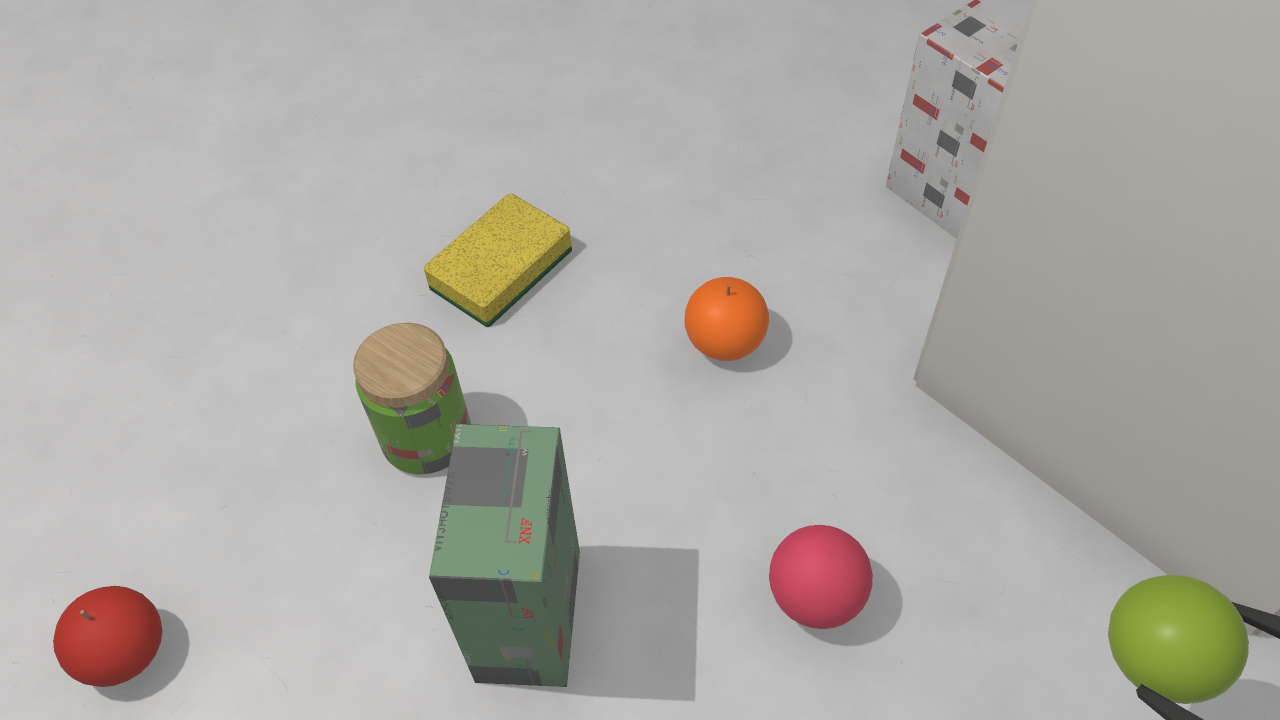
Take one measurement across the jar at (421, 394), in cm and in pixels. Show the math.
Actual size ≈ 6.5 cm
Endpoints: (366, 413), (459, 382)
Apparent size = sqrt((459 - 366)^2 + (413 - 382)^2) = 98 px
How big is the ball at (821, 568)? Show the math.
Actual size ≈ 6.4 cm
Endpoints: (821, 525), (821, 628)
Apparent size = 628 - 525 = 103 px
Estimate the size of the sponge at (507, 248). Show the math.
Actual size ≈ 11.0 cm
Endpoints: (450, 302), (546, 214)
Apparent size = sqrt((546 - 450)^2 + (302 - 214)^2) = 130 px
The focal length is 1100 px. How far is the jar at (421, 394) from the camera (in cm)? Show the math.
Distance from the camera = focal length * actual size / apparent size = 1100 * 6.5 / 98 = 73.0 cm
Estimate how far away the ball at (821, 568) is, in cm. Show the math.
Distance from the camera = focal length * actual size / apparent size = 1100 * 6.4 / 103 = 68.3 cm
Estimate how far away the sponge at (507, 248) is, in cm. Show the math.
Distance from the camera = focal length * actual size / apparent size = 1100 * 11.0 / 130 = 93.1 cm
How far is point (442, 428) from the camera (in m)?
0.764
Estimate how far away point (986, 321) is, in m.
0.732
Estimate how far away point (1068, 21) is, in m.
0.549
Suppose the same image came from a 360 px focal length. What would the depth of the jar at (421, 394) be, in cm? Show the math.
Distance from the camera = focal length * actual size / apparent size = 360 * 6.5 / 98 = 23.9 cm
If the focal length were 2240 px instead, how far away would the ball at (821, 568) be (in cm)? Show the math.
Distance from the camera = focal length * actual size / apparent size = 2240 * 6.4 / 103 = 139.2 cm
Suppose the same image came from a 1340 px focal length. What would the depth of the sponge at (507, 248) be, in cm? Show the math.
Distance from the camera = focal length * actual size / apparent size = 1340 * 11.0 / 130 = 113.4 cm
